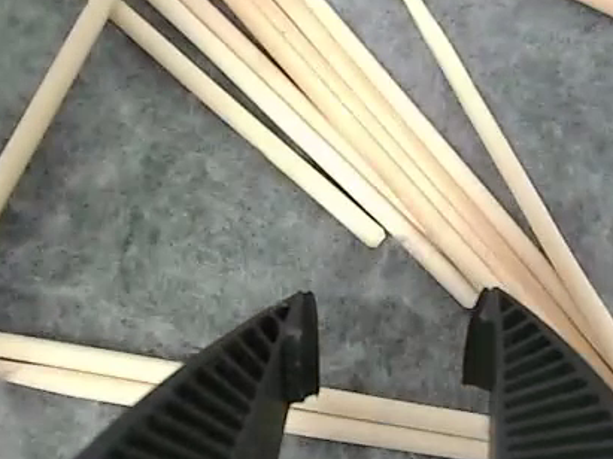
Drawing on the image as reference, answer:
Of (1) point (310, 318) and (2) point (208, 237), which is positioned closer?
(1) point (310, 318)

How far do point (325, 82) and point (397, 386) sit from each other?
0.08m

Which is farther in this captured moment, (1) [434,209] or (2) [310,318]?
(1) [434,209]

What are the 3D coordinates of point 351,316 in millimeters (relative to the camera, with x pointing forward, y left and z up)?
(168, -11, -22)

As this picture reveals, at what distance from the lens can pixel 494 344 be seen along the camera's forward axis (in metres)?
0.11

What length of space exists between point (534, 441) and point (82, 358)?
10.6 centimetres

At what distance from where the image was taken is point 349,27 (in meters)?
0.19

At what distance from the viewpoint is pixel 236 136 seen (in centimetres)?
17.6

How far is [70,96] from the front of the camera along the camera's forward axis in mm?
176

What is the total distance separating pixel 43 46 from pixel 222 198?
0.06 metres

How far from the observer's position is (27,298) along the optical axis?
0.16 metres

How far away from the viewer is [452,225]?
16.9cm

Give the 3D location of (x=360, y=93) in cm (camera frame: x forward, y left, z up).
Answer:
(17.7, -1.4, 3.6)

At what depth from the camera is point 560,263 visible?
0.17 m

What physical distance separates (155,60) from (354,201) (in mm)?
64

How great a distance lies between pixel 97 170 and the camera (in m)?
0.17

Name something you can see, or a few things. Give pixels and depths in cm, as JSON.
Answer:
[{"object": "chopsticks", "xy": [324, 111], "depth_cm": 17.4}]
